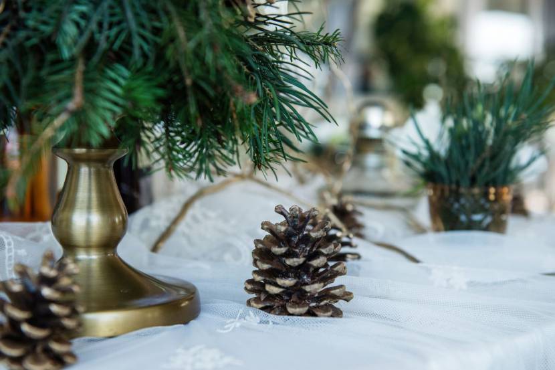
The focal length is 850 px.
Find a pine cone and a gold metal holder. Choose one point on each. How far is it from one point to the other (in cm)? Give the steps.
Pine cone: at (297, 267), depth ≈ 56.4 cm
Gold metal holder: at (100, 259), depth ≈ 54.5 cm
Gap across the image ≈ 12.6 cm
Depth gap = 56.4 - 54.5 = 1.9 cm
Straight-line distance = sqrt(gap across the image^2 + depth gap^2) = sqrt(12.6^2 + 1.9^2) = 12.7 cm
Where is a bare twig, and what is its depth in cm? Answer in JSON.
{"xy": [273, 189], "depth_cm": 82.2}
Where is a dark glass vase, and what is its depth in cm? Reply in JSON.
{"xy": [469, 207], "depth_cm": 79.2}
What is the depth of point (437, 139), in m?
0.818
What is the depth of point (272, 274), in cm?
56.8
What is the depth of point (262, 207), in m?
0.818
